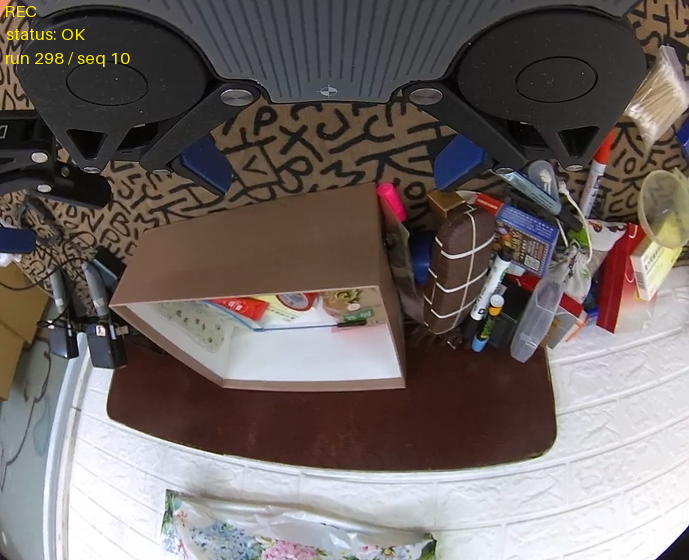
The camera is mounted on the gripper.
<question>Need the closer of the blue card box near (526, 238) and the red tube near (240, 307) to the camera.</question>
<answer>blue card box</answer>
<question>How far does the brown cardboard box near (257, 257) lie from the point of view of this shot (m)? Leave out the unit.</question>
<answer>0.272</answer>
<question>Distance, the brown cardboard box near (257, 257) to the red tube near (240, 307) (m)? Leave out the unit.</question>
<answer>0.141</answer>
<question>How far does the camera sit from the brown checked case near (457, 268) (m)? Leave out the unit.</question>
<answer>0.268</answer>
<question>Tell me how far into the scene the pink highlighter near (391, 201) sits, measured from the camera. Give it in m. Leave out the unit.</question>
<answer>0.296</answer>
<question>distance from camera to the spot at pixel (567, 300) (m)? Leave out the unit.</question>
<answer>0.289</answer>
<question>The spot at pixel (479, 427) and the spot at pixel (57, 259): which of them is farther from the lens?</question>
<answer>spot at pixel (57, 259)</answer>
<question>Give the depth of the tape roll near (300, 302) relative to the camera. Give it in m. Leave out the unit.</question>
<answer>0.362</answer>
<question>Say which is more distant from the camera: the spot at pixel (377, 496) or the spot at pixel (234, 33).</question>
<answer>spot at pixel (377, 496)</answer>
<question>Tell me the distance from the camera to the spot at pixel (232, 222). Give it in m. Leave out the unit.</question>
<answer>0.317</answer>
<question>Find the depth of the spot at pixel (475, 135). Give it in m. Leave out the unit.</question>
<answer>0.073</answer>
